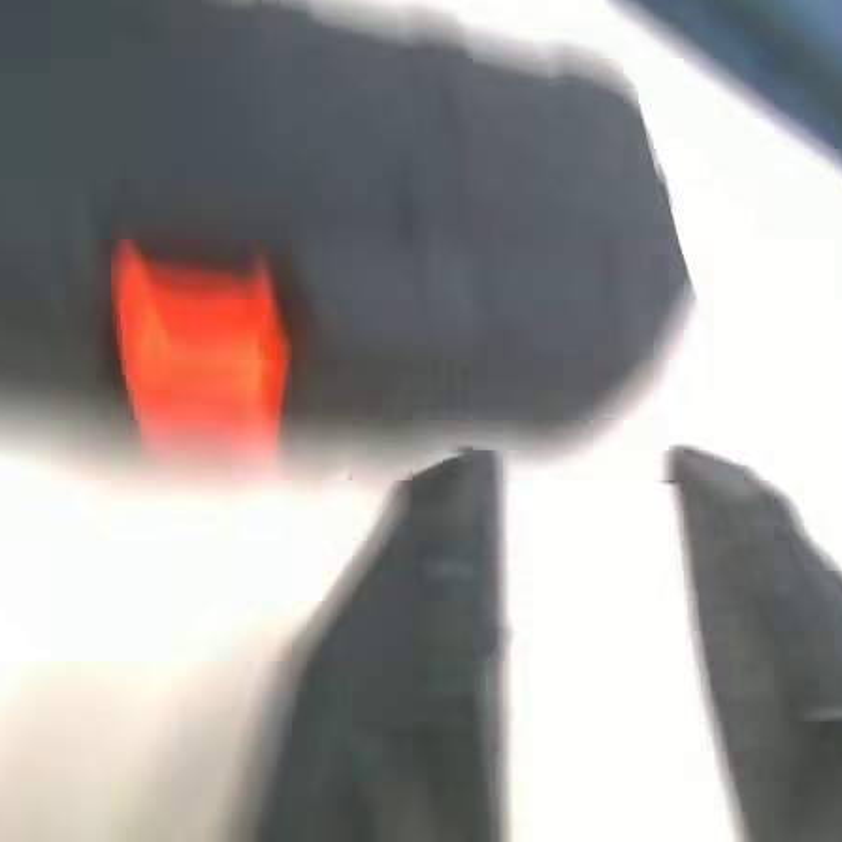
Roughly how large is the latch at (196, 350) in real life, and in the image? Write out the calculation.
Real span ≈ 4.1 cm
Edge pixels: (185, 449), (206, 268)
Apparent span = √((206 - 185)² + (449 - 268)²) = 182 px
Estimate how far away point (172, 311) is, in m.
0.151
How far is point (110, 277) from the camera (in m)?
0.149
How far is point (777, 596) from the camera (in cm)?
6.8
